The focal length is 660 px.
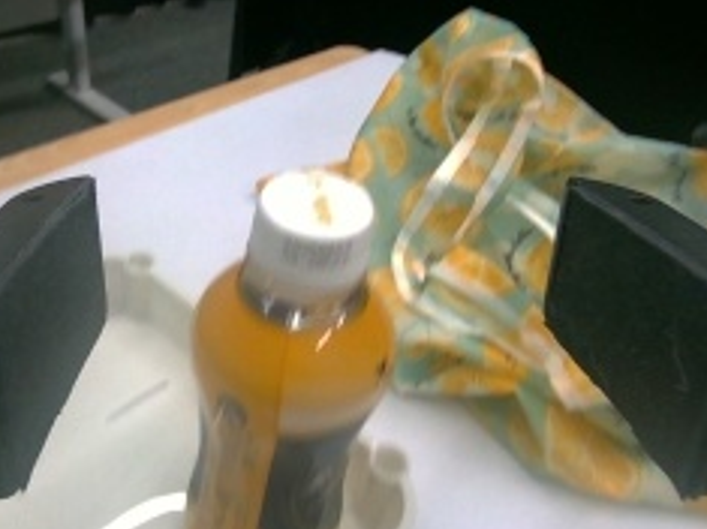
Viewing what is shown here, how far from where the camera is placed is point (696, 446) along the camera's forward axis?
85mm

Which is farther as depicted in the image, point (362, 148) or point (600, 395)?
point (362, 148)

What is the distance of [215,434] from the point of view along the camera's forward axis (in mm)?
197

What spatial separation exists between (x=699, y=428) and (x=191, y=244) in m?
0.360

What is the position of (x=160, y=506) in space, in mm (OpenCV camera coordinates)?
(-82, 103, 273)

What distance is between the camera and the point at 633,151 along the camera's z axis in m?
0.425

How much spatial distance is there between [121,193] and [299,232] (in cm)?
31.8

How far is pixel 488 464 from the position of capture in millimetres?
322

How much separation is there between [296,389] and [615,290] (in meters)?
0.098

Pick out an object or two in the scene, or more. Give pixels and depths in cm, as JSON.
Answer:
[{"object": "bottle", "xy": [287, 386], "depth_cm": 17.5}]

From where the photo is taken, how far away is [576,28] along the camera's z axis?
1.298m

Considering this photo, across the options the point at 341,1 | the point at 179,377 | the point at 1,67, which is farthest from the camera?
the point at 1,67

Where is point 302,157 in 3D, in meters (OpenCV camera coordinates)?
(-0.042, -0.086, 0.518)

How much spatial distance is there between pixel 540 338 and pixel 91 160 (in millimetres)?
343

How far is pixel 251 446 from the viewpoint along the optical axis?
0.189 metres

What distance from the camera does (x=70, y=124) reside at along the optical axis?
179.9cm

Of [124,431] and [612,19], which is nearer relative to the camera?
[124,431]

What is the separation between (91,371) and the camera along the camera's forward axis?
1.045 ft
